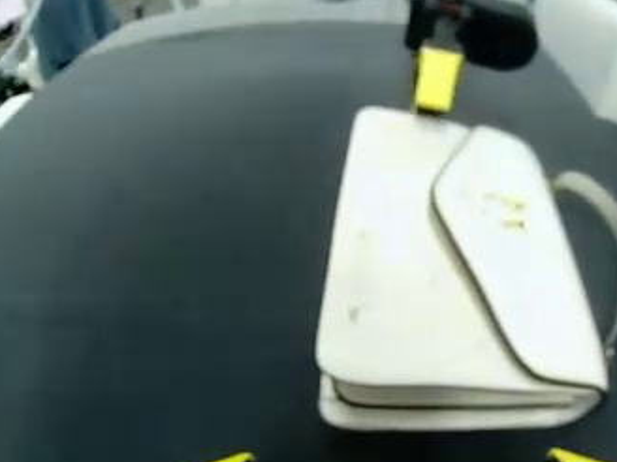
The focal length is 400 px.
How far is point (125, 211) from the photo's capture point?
316 mm

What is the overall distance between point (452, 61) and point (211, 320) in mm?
234

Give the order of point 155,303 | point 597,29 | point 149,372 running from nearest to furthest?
point 149,372
point 155,303
point 597,29

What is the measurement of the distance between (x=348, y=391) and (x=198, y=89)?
0.447 meters

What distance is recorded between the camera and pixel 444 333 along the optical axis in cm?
14.6

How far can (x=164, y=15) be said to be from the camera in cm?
91.7

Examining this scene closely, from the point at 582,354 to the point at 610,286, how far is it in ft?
0.429

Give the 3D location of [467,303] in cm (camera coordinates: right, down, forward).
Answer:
(6.6, 3.0, 15.6)

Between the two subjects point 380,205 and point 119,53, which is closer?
point 380,205

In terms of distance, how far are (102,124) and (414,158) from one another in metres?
0.407

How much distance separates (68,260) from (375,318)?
0.261m

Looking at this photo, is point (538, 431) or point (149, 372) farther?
point (149, 372)

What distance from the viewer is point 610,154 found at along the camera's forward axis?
1.138ft

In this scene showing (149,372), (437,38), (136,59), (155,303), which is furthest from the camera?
(136,59)

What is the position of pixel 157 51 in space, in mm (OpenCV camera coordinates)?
(-290, -336, 650)

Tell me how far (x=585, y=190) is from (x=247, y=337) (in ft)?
1.008

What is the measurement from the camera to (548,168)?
0.322m

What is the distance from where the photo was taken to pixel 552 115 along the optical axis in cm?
40.1

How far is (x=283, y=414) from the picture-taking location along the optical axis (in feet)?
0.610

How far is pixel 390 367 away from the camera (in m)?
0.137

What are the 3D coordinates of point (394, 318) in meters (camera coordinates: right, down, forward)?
(0.034, 0.035, 0.153)

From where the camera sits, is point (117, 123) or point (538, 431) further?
point (117, 123)

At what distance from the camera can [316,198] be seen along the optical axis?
0.300 m
